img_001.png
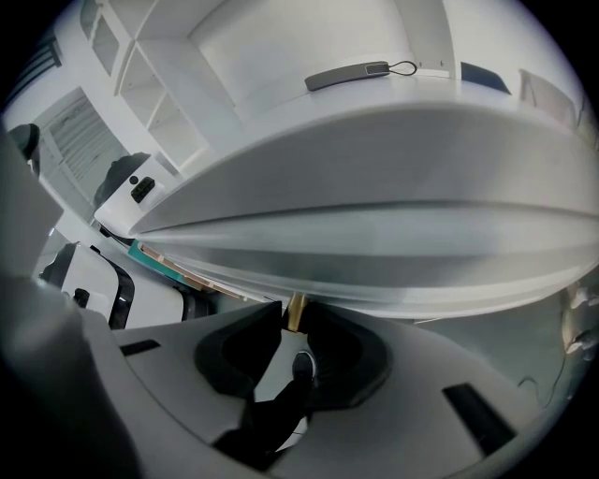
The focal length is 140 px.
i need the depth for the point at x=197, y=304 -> About 79.3 cm.
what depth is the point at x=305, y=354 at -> About 54.2 cm.
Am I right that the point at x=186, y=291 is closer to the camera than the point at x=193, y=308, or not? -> No.
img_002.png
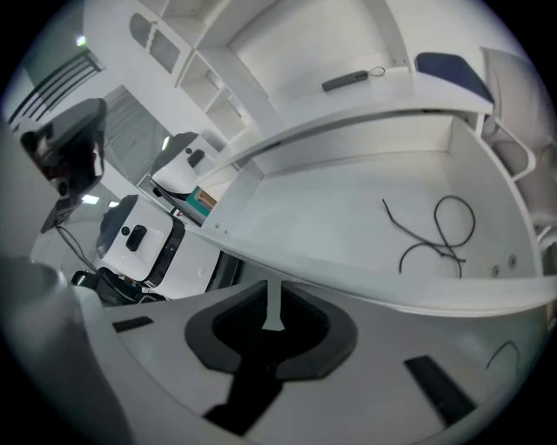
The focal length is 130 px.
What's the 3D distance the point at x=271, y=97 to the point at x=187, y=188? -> About 85.6 cm.
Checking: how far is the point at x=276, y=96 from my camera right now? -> About 61.3 cm.
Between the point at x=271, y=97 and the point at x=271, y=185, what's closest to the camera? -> The point at x=271, y=185.
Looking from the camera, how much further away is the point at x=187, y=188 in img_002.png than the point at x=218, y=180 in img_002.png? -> About 35.1 cm.
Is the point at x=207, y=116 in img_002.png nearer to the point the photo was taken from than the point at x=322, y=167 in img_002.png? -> No.
